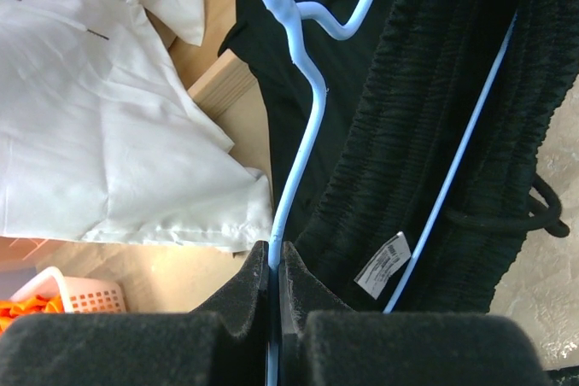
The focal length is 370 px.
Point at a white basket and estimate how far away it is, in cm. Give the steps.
Pixel: (89, 295)
Endpoints: (27, 283), (124, 302)
Span in the image = sqrt((124 - 27)**2 + (302 - 283)**2) = 99 px
Real span ~ 14.3 cm
Depth = focal length * real span / span in the image = 370 * 14.3 / 99 = 53.4 cm
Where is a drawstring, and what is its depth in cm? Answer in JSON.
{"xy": [488, 221], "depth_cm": 19.8}
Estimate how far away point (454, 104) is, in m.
0.189
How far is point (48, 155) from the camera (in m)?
0.276
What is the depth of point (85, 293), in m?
0.525
